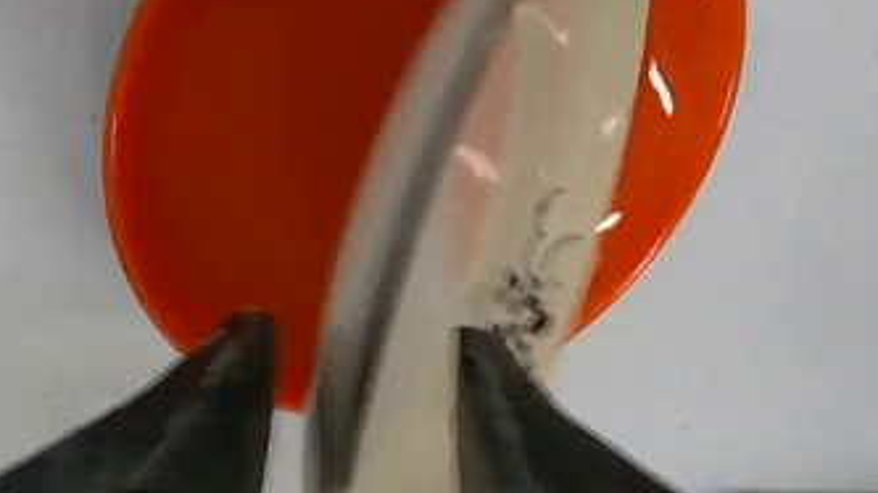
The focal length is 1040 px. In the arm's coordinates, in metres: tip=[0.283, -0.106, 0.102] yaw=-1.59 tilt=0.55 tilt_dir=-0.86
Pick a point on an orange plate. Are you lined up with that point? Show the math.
Orange plate: pixel (286, 9)
Where the gripper would land: (358, 344)
Gap right in the picture ≈ 0.017 m, ignoring height (the point only appears left of the landing spot because of the viewpoint)
Gap up in the picture ≈ 0.024 m
Picture right, in the arm's axes = (cos(yaw), sin(yaw)) = (cos(-1.59), sin(-1.59)) = (-0.019, -1.000)
Picture up, in the arm's axes = (-sin(yaw), cos(yaw)) = (1.000, -0.019)
Move = gap right × picture right + gap up × picture up = 0.017 × (-0.019, -1.000) + 0.024 × (1.000, -0.019) = (0.024, -0.017) m
New position = tip + move = (0.283, -0.106) + (0.024, -0.017) = (0.307, -0.123) m
Length of the move = √(0.024² + (-0.017)²) = 0.029 m
Lined up (within 0.02 m)? 0.029 ≥ 0.02, so no
